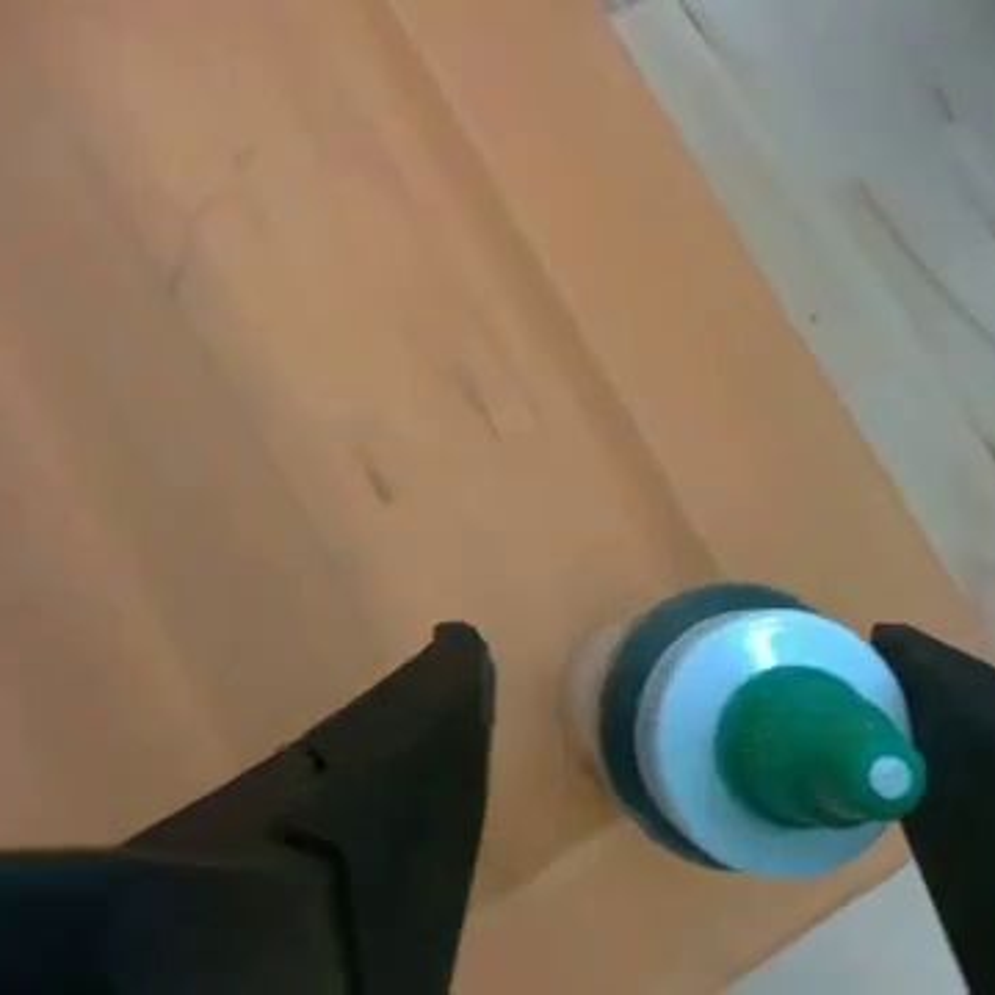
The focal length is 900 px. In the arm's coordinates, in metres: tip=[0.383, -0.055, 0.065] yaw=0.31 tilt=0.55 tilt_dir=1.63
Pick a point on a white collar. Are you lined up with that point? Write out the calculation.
White collar: pixel (684, 742)
Where the gripper would land: (684, 656)
Error right in the image ≈ -0.005 m
Error up in the image ≈ -0.009 m
Image right, in the arm's axes = (cos(yaw), sin(yaw)) = (cos(0.31), sin(0.31)) = (0.952, 0.305)
Image up, in the arm's axes = (-sin(yaw), cos(yaw)) = (-0.305, 0.952)
Move = error right × image right + error up × image up = -0.005 × (0.952, 0.305) + (-0.009) × (-0.305, 0.952) = (-0.002, -0.010) m
Goal = tip + move = (0.383, -0.055) + (-0.002, -0.010) = (0.381, -0.065) m
Length of the move = √((-0.002)² + (-0.010)²) = 0.010 m
Lined up (within 0.02 m)? 0.010 < 0.02, so yes
